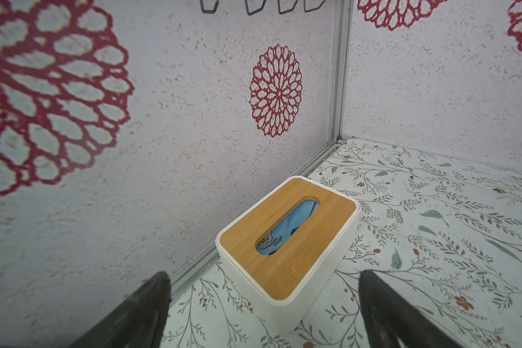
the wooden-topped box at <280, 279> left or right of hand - right
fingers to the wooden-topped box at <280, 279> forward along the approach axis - 7 cm
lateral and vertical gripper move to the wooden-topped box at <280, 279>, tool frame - right 2 cm, down 10 cm
